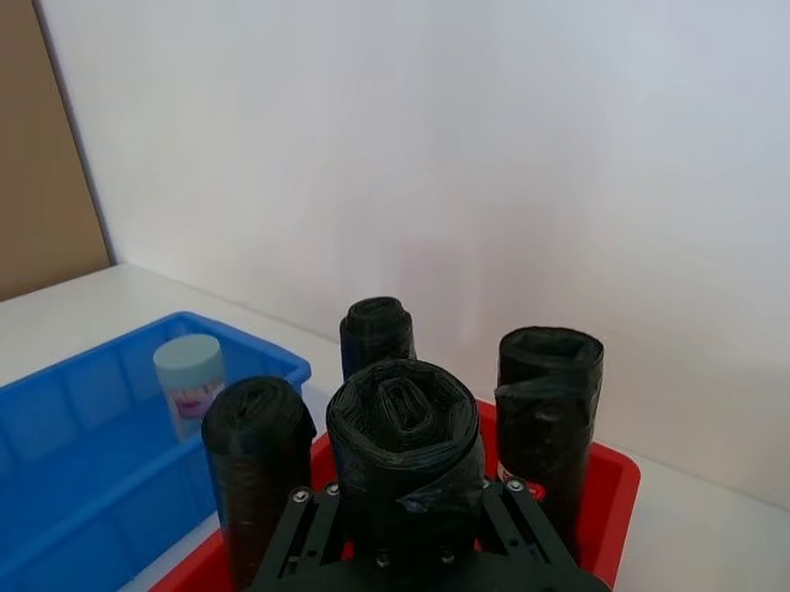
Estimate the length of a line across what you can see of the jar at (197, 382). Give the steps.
Real span ≈ 4.5 cm
Endpoints: (165, 393), (223, 374)
Apparent span = sqrt((223 - 165)^2 + (393 - 374)^2) = 61 px
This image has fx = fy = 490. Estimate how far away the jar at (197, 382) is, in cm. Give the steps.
Depth = focal length * real span / apparent span = 490 * 4.5 / 61 = 36.1 cm
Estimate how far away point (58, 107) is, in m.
0.670
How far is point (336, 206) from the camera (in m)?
0.477
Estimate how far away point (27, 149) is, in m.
0.655
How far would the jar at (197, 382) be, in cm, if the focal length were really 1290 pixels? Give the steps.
Depth = focal length * real span / apparent span = 1290 * 4.5 / 61 = 95.2 cm
